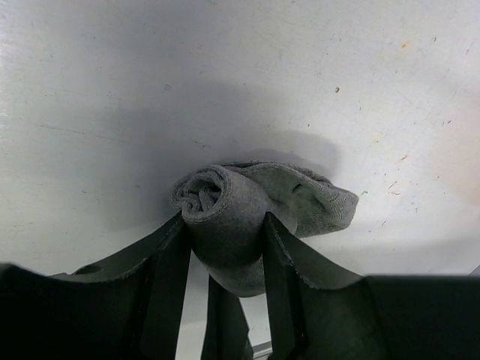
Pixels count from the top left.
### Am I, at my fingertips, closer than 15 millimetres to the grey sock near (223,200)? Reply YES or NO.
NO.

